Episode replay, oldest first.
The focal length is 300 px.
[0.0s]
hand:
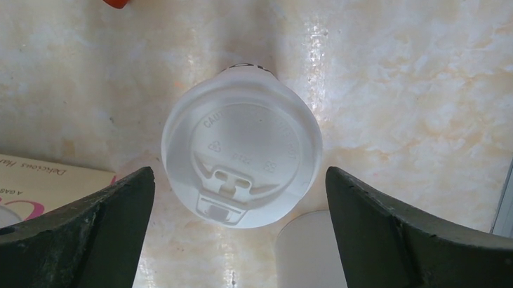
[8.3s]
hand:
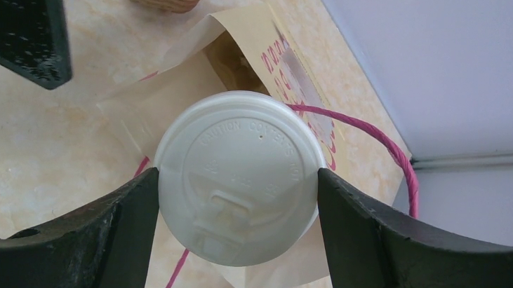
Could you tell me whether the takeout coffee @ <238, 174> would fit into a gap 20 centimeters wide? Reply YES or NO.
YES
